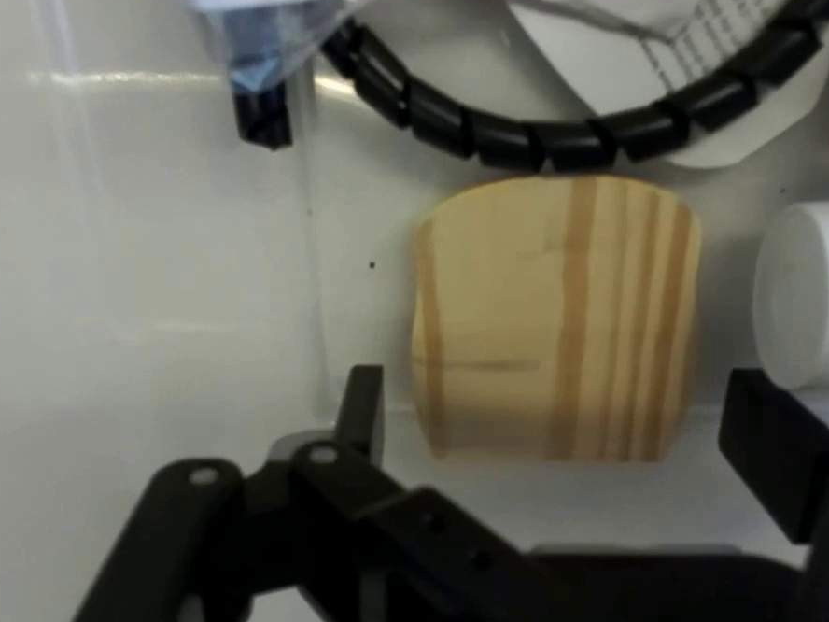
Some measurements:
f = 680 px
The span of the wooden block @ (554,339) from edge to edge is 6.8 centimetres.
